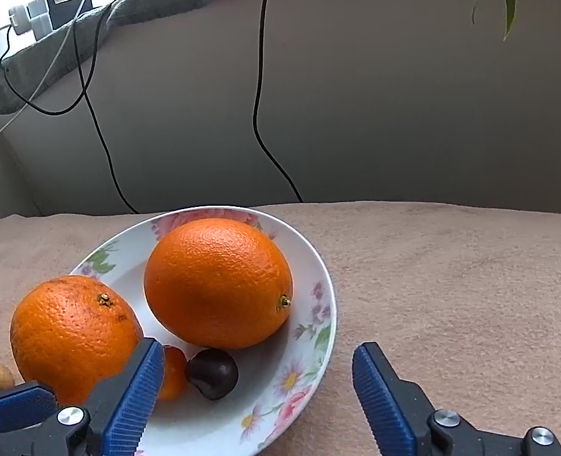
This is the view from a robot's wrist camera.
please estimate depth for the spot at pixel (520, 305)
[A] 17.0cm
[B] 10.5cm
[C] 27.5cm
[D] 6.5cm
[A] 17.0cm
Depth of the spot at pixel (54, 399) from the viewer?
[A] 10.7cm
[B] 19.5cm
[A] 10.7cm
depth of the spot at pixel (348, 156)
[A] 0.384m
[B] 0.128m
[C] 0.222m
[A] 0.384m
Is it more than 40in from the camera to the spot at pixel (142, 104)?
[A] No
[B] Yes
[A] No
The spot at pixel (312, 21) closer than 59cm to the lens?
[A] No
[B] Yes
[B] Yes
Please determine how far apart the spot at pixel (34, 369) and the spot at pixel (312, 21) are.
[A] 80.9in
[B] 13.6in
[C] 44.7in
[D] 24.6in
[B] 13.6in
